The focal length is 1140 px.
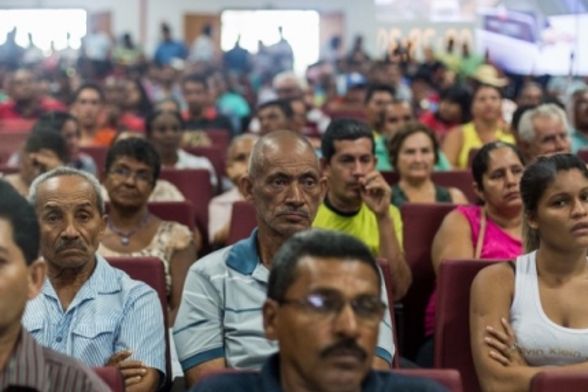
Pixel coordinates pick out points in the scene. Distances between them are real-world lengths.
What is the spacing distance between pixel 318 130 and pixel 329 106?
264cm

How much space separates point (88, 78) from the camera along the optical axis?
46.4 feet

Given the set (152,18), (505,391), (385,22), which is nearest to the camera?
(505,391)

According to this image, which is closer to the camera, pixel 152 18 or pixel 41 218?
pixel 41 218

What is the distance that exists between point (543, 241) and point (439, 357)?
1.25 feet

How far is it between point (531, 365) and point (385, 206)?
3.88ft

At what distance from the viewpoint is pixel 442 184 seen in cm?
520

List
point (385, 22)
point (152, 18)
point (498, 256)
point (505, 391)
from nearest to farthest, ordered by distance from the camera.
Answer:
point (505, 391) < point (498, 256) < point (385, 22) < point (152, 18)

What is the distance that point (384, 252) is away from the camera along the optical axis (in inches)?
143

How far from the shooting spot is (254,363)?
2555mm

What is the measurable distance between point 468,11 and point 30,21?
9358 mm

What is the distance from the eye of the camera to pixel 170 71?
13044mm

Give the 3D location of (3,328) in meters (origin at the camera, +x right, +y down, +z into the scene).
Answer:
(-0.46, 0.21, 1.79)

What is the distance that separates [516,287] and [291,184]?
1.96ft

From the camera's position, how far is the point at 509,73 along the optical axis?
24.6ft

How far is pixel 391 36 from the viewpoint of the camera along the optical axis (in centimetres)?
979

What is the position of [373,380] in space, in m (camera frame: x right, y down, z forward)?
(0.13, 0.30, 1.83)

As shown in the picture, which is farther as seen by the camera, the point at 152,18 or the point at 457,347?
the point at 152,18

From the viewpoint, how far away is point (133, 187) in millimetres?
4073

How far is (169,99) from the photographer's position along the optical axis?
7.02 meters

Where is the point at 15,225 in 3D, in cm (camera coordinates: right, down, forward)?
(-44, 5, 181)

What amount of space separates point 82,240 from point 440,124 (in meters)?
5.67
